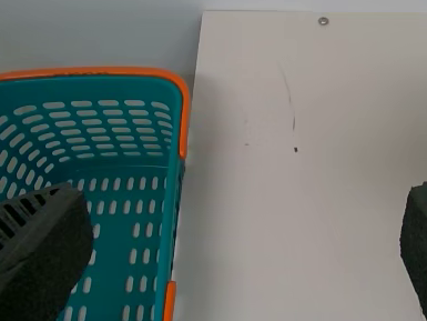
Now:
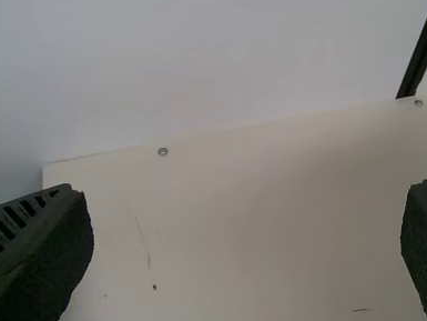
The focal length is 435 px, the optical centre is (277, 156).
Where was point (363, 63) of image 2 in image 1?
out of view
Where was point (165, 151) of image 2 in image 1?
[325, 21]
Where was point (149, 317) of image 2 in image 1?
[287, 176]
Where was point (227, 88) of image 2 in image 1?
out of view
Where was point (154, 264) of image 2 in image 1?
[299, 128]
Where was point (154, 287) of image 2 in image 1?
[295, 149]
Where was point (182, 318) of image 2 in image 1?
[320, 186]
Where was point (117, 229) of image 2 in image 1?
[266, 85]
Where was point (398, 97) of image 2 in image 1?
out of view
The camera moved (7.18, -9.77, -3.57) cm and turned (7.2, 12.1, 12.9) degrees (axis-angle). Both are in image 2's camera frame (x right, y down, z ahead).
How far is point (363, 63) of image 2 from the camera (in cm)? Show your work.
Match in image 1: out of view, so can't triangulate
Depth by eye: about 65.7 cm
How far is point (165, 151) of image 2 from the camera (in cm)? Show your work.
Match in image 1: (325, 21)
Lens distortion: small
Corrected for the turn = (325, 21) rotated by (-7.2, -12.1, -12.9) degrees = (209, 81)
Parallax in y = 81 - 151 = -70 px
Pixels from centre = 81 - 156 = -75 px
Depth = (focal length * move down - pixels from centre * move ahead) / parallax = (435 * (-9.77) - (-75) * (-3.57)) / (-70) = (-4249.95 - 267.75) / (-70) = -4517.7 / (-70) = 64.5 cm
